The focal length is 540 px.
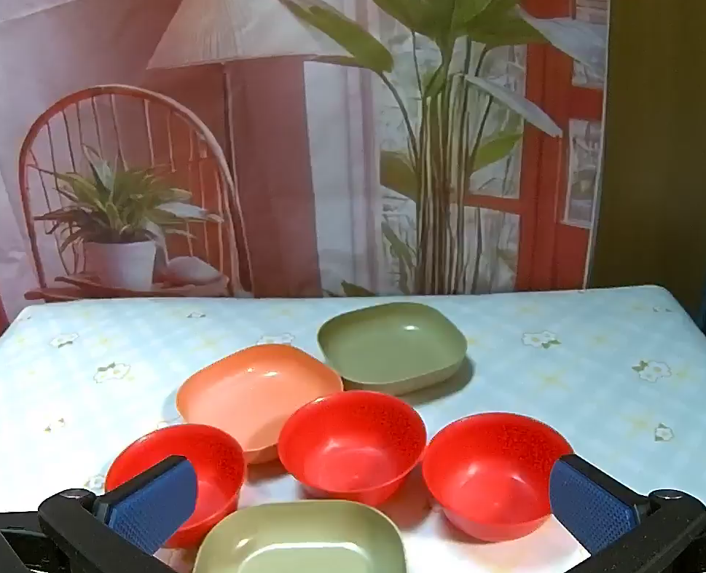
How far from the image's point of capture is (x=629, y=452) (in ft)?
1.433

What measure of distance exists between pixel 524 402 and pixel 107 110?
70.5cm

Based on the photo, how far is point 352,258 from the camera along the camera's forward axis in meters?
0.814

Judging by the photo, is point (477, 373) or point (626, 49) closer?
point (477, 373)

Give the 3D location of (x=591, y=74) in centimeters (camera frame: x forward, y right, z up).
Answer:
(63.0, 30.8, 28.5)

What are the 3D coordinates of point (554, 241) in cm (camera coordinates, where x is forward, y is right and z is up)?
(74.2, 28.8, 6.8)

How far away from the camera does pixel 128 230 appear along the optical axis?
83.3 centimetres

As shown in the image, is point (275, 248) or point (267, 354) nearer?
point (267, 354)

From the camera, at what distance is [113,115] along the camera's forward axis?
2.443 feet

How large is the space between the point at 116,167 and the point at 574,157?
675mm

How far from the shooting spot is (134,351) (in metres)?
0.657

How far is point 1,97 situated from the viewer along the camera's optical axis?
2.432 ft

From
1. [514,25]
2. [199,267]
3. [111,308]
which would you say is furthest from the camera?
[199,267]

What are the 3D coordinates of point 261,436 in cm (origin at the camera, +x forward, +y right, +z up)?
(50.1, -8.8, -14.2)

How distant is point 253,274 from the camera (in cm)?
85.2

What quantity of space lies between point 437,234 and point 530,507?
454 millimetres

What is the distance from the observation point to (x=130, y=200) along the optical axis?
809mm

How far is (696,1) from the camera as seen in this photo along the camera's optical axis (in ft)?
1.958

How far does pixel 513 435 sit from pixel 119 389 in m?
0.436

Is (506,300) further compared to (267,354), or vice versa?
(506,300)

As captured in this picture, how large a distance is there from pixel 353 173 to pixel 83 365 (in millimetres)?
445

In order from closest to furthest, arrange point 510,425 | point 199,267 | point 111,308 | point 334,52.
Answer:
point 510,425, point 334,52, point 111,308, point 199,267

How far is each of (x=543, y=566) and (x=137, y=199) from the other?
74.9cm
